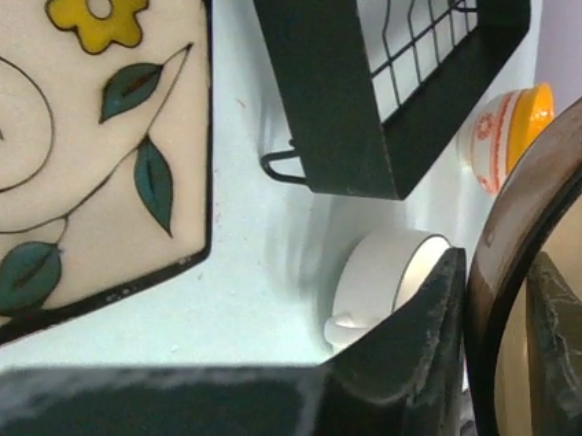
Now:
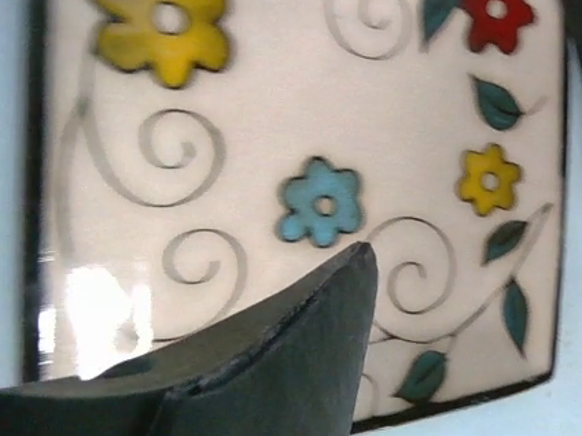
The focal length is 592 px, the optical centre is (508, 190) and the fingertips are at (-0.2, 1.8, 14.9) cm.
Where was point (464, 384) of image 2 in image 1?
[91, 279]
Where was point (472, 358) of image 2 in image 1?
[99, 245]
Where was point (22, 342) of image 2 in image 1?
out of view
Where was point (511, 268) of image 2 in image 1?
[143, 126]
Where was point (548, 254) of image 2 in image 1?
[194, 108]
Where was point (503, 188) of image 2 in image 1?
[121, 17]
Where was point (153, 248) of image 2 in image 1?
out of view
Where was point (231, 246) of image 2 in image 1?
out of view
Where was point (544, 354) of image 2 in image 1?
[197, 229]
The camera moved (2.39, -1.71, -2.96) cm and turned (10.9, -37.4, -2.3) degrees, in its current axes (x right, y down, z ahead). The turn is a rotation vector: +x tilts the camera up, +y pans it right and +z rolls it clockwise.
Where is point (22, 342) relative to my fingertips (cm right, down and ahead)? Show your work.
Match in image 1: out of view, so can't triangulate
Depth by eye ≈ 18.8 cm
Right of the camera ≈ -15.6 cm
Down from the camera ≈ 4.9 cm
From the fingertips = (right, down, depth) − fingertips = (-15.6, 4.9, 18.8) − (-0.2, 1.8, 14.9) = (-15.4, 3.1, 3.9) cm
Between the fingers? no
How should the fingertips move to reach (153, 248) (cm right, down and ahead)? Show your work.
Match in image 1: out of view, so can't triangulate
Depth by eye ≈ 20.4 cm
Right of the camera ≈ -12.4 cm
Down from the camera ≈ 2.0 cm
From the fingertips = (right, down, depth) − fingertips = (-12.4, 2.0, 20.4) − (-0.2, 1.8, 14.9) = (-12.2, 0.2, 5.5) cm
Between the fingers? no
